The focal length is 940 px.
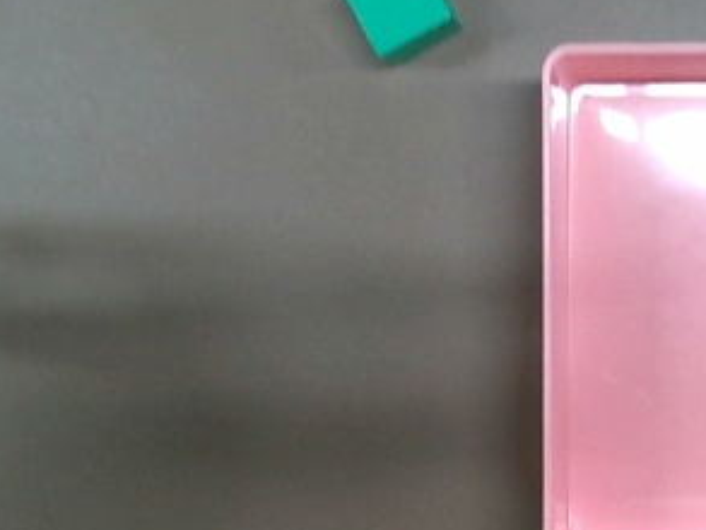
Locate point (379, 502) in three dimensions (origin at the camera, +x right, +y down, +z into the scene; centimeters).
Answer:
(1.9, 16.2, 63.3)

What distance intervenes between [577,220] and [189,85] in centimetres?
26.4

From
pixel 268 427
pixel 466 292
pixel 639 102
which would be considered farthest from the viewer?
pixel 268 427

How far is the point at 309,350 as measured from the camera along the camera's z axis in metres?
0.634

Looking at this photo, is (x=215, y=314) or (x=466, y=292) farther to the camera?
(x=215, y=314)

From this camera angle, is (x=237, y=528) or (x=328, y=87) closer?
(x=328, y=87)

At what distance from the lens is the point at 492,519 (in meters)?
0.614

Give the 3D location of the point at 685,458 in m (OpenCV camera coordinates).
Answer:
(0.216, 0.126, 0.576)

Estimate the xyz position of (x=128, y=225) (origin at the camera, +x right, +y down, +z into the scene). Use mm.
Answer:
(-144, -25, 656)

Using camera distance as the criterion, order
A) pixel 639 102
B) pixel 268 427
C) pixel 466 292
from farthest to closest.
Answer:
pixel 268 427, pixel 466 292, pixel 639 102

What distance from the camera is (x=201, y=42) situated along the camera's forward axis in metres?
0.630

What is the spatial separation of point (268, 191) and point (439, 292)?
0.423 ft

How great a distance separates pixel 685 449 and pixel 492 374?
0.135 meters

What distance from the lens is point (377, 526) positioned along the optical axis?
0.635 m

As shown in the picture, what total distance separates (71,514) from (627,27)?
0.504 metres

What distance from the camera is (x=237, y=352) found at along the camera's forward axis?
2.122ft

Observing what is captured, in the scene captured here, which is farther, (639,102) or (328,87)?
(328,87)

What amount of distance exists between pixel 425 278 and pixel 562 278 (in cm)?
9.1

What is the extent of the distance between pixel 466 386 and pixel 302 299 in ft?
0.401

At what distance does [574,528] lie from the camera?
23.60 inches

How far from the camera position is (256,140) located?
62.8 centimetres

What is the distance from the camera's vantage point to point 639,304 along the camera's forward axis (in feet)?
1.882

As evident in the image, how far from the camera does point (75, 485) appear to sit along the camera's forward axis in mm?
688
